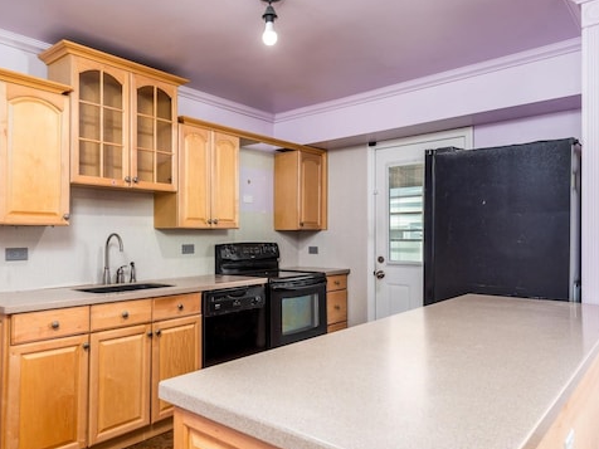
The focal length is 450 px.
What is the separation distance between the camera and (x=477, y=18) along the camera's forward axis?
2.61m

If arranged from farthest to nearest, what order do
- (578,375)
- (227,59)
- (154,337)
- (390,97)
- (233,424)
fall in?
(390,97) > (227,59) > (154,337) > (578,375) > (233,424)

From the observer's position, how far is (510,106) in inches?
124

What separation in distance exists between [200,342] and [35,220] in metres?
1.25

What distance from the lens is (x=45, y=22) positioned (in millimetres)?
2486

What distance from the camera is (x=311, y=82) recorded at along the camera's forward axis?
11.8ft

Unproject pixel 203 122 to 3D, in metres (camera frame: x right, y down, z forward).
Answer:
(-0.73, -0.77, 3.38)

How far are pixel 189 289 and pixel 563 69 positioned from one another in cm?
277

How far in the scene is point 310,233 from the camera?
471 centimetres

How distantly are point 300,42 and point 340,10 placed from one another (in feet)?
1.44

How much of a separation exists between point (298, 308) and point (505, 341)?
96.6 inches

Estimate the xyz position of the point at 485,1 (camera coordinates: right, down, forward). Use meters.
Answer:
(0.97, -1.17, 2.44)

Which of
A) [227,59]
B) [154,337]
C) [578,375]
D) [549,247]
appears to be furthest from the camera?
[227,59]

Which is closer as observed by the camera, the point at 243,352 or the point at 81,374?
the point at 81,374

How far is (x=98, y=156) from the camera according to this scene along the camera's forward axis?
8.99ft

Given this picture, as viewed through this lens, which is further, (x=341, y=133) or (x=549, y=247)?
(x=341, y=133)

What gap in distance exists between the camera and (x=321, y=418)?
0.79m

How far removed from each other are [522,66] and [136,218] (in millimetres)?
2883

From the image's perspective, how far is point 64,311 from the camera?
7.34ft

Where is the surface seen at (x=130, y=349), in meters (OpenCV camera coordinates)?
(-0.97, 0.72, 2.52)

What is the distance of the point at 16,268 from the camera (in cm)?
259

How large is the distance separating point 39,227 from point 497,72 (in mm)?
3208

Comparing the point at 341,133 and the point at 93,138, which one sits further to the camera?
the point at 341,133
